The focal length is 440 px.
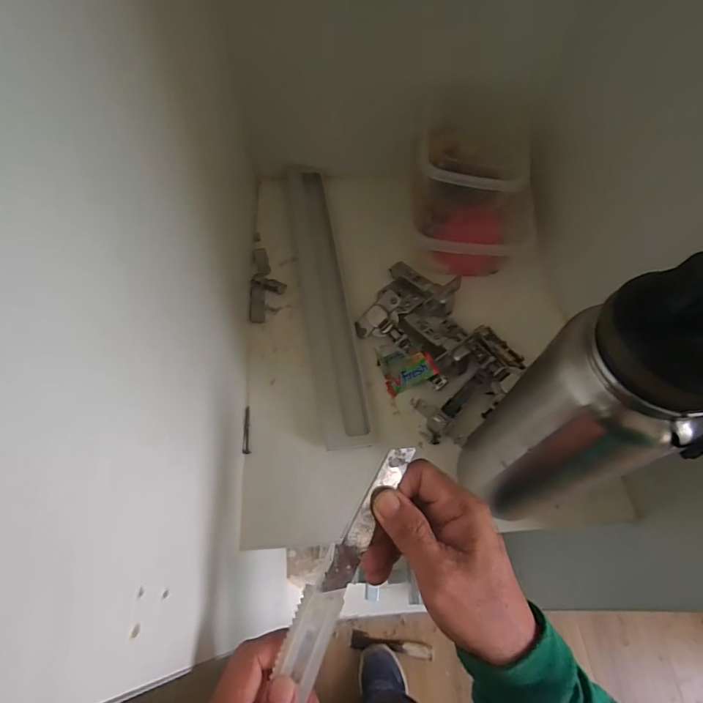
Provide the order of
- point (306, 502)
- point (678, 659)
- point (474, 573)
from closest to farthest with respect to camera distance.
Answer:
point (474, 573), point (306, 502), point (678, 659)

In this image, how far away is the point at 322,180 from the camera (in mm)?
607

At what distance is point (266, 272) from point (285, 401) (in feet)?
0.560

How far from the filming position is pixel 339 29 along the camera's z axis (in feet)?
1.667

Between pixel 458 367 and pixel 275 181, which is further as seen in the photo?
pixel 275 181

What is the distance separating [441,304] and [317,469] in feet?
0.730

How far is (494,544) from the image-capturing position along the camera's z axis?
0.845 ft

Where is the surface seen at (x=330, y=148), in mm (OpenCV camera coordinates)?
(-28, -271, 591)

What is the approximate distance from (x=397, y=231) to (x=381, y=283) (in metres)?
0.078

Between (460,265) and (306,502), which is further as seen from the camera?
(460,265)

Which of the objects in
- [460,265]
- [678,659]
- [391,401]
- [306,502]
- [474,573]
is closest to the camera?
[474,573]

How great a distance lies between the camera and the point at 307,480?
42.5 cm

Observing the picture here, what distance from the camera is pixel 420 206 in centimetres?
48.6

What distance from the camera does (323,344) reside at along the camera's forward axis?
1.578 feet

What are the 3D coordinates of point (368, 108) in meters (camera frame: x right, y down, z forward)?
(0.022, -0.309, 0.564)

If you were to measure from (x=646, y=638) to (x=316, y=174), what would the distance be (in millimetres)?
1348

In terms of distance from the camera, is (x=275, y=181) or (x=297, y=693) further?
(x=275, y=181)

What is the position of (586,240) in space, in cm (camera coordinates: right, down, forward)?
(25.4, -12.0, 48.0)

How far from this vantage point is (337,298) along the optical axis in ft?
1.643

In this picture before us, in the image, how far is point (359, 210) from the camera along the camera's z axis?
1.902ft

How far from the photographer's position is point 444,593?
0.239 m

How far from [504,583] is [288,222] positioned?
1.527 ft

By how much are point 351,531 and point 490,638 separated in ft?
0.301
